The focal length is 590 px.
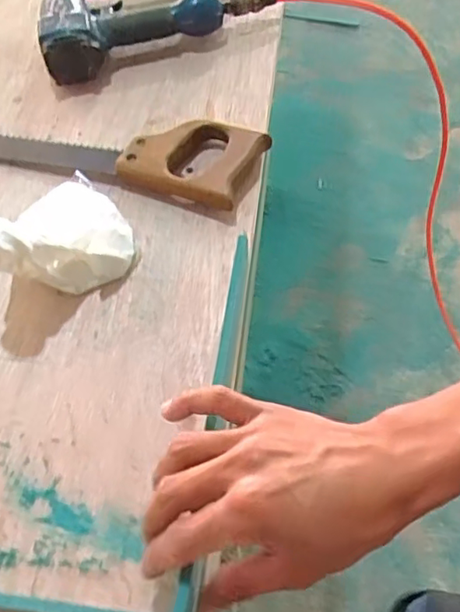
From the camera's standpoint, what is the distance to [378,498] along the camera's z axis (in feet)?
1.019

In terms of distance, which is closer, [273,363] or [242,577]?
[242,577]

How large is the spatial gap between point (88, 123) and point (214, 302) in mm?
247

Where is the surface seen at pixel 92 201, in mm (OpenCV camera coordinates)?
(-117, -90, 498)

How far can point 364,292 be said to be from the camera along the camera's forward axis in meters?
1.386

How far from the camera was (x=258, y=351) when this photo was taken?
132.8 centimetres

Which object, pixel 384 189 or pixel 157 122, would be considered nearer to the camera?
pixel 157 122

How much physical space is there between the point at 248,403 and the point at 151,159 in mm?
265

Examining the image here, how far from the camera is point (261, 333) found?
1.340m

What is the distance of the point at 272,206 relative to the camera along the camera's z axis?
1498 millimetres

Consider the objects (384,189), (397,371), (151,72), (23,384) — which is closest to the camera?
(23,384)

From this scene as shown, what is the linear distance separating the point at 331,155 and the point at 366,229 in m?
0.328

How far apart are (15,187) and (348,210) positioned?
3.546ft

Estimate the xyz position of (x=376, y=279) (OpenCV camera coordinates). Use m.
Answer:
(0.350, -0.064, 1.401)

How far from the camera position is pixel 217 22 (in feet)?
2.090

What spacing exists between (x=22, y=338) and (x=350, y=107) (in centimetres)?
150.0

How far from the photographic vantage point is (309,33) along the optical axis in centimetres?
187.7

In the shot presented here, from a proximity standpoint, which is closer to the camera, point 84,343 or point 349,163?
point 84,343

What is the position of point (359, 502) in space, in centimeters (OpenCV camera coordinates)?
(6.6, 9.9, 31.0)

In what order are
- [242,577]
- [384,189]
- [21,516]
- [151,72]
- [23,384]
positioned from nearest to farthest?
[242,577], [21,516], [23,384], [151,72], [384,189]

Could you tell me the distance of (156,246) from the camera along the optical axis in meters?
0.504

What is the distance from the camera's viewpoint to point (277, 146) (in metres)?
1.684

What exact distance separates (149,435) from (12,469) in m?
0.094
